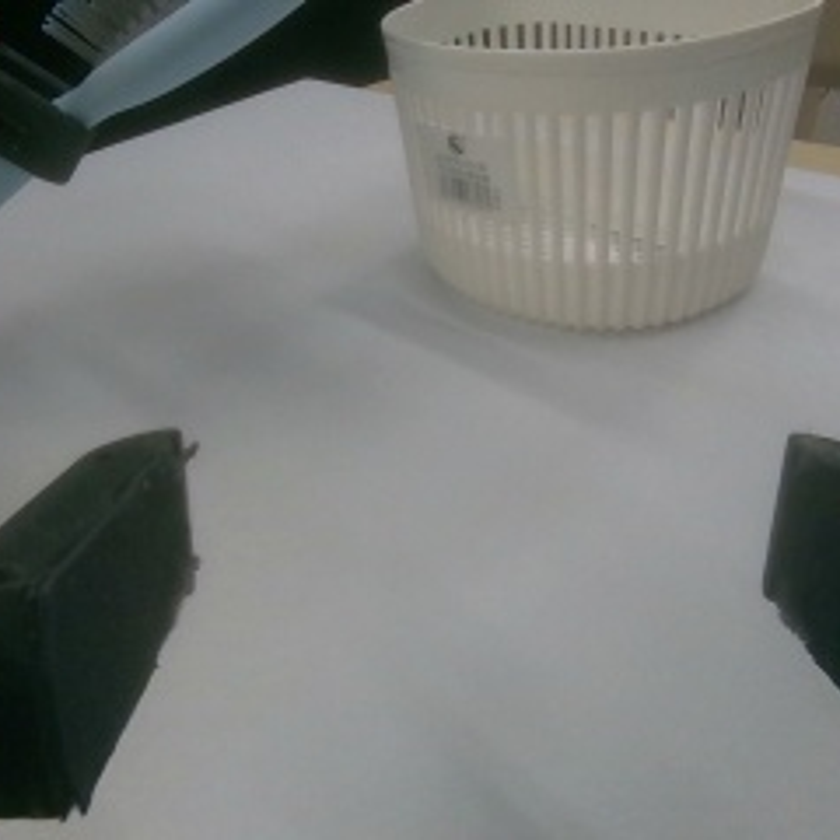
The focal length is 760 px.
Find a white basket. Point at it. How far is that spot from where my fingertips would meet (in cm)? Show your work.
Where the fingertips would meet: pixel (468, 464), depth ~ 11.2 cm
White basket: pixel (607, 166), depth ~ 24.8 cm
Ahead = object depth - fingertip depth = 24.8 - 11.2 = 13.6 cm
Right of the fingertips ~ 5.6 cm
Down from the fingertips ~ -8.9 cm
Straight-line distance = sqrt(ahead**2 + right**2 + down**2) = sqrt(13.6**2 + 5.6**2 + (-8.9)**2) = 17.2 cm
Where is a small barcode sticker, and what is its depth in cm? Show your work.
Pixel: (463, 166)
Edge pixels: (458, 200), (470, 138)
Span in pixels = sqrt((470 - 458)**2 + (200 - 138)**2) = 63 px
Real span ~ 2.4 cm
Depth = focal length * real span / span in pixels = 760 * 2.4 / 63 = 29.0 cm
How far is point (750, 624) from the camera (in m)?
0.18
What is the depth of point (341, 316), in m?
0.32
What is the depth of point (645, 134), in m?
0.24
